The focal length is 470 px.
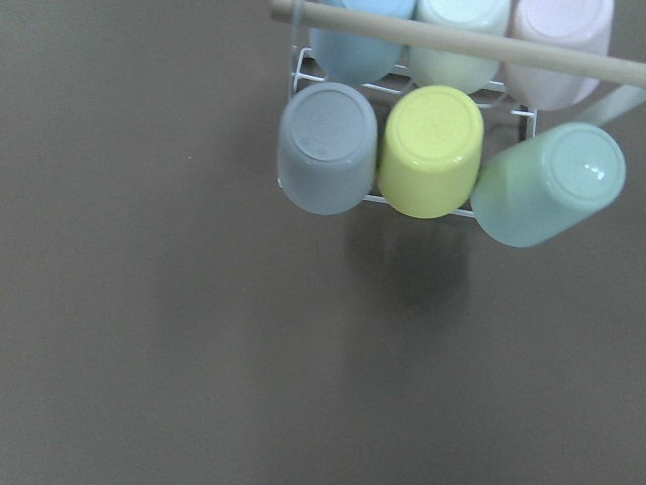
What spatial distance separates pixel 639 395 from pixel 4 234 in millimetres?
586

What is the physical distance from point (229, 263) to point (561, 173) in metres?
0.27

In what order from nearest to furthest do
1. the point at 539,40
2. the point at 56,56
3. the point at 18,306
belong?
1. the point at 539,40
2. the point at 18,306
3. the point at 56,56

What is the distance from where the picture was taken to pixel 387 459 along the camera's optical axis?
405mm

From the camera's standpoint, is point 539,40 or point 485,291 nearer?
point 539,40

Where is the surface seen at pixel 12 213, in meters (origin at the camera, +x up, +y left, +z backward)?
(0.028, 0.273, -0.411)

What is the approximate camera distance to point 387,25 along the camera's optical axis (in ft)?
0.88

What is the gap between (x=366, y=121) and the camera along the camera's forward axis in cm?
27.5

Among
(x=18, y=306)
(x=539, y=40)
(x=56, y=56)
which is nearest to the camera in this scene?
(x=539, y=40)

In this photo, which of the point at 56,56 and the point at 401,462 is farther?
the point at 56,56

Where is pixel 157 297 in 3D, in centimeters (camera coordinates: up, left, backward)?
(-4.6, 14.5, -41.0)

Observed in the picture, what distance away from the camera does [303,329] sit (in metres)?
0.41

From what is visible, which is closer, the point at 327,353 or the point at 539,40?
the point at 539,40

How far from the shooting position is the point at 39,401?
392 mm

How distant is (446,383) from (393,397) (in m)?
0.05

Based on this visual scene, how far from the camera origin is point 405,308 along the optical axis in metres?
0.42

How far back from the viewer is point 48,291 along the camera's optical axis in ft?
1.33

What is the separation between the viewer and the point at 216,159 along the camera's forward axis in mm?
430

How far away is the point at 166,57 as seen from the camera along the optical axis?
1.442 ft

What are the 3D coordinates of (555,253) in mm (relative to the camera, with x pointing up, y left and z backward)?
(-7, -218, -440)

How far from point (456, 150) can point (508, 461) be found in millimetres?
292

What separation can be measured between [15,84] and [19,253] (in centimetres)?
15.6

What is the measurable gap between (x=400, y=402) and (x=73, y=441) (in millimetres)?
278
